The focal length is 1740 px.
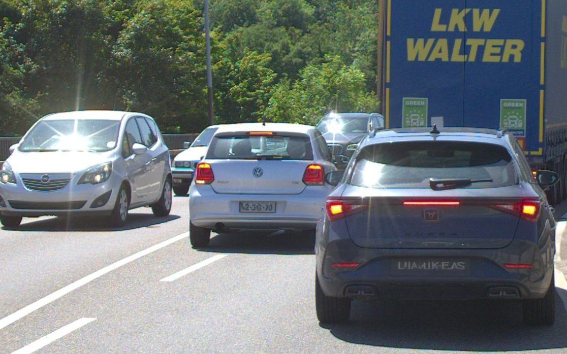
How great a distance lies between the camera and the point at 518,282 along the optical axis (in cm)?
1159

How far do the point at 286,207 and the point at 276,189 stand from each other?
230 mm

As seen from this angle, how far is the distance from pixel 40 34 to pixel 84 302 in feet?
127

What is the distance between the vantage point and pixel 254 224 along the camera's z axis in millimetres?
19601

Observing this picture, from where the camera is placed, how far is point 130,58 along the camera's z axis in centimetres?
5291

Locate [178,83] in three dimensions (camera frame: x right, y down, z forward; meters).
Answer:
(-3.15, -2.78, 51.99)

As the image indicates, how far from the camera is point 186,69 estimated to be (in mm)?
52618

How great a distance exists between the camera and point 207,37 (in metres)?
55.7

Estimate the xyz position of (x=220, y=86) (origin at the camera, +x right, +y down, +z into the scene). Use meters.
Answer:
(-2.11, -2.99, 57.78)

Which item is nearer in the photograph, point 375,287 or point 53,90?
point 375,287

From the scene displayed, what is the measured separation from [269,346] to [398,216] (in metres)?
1.23

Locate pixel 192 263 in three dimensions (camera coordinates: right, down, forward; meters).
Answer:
(-0.95, 0.90, 18.31)

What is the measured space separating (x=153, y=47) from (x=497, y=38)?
1051 inches

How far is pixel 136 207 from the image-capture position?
23840 millimetres

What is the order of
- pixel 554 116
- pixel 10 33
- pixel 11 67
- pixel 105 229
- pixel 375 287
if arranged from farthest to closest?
pixel 11 67
pixel 10 33
pixel 554 116
pixel 105 229
pixel 375 287

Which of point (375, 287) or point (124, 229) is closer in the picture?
point (375, 287)

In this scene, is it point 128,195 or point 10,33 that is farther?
point 10,33

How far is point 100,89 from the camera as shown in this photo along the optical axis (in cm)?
5200

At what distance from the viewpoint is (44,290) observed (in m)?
15.4

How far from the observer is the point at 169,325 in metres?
12.9

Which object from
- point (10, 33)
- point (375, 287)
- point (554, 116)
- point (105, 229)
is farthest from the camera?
point (10, 33)

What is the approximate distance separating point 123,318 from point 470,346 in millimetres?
2933

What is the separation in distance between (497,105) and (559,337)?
15106 millimetres
